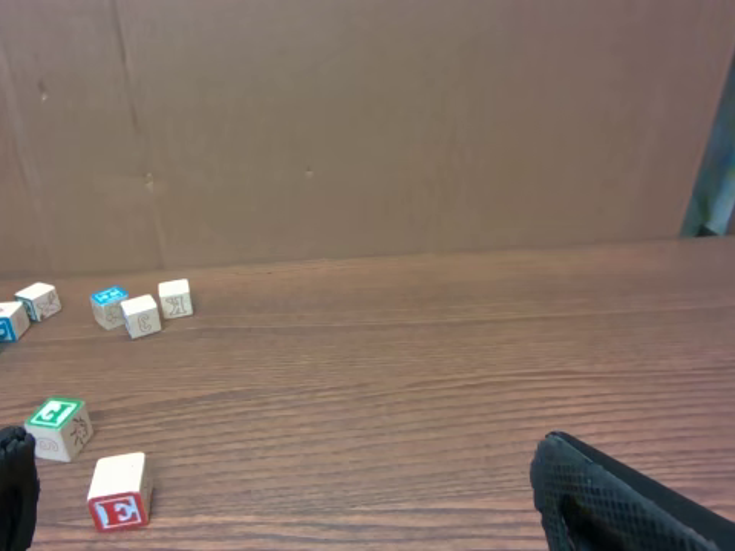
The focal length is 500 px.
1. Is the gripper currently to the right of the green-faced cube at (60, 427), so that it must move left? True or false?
true
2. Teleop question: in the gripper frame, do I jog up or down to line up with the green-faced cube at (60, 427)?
down
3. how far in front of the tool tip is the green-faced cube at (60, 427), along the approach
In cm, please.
~18.9 cm
